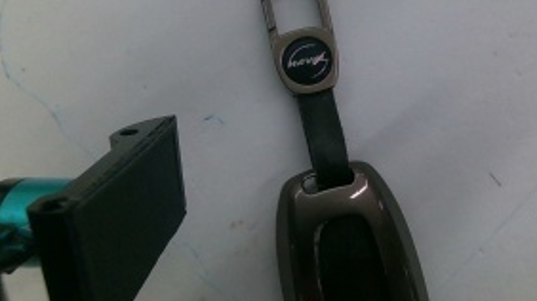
For my lab report, what is the width of the round badge at (305, 54)? Answer in a sentence.
=> I'd say 1.5 cm.
Looking at this picture, how long is the black strap at (317, 103)? Answer in a sentence.
=> I make the black strap at (317, 103) about 2.9 cm.
gripper aperture needed for the black strap at (317, 103)? Tell me briefly.
=> About 1.2 cm across.
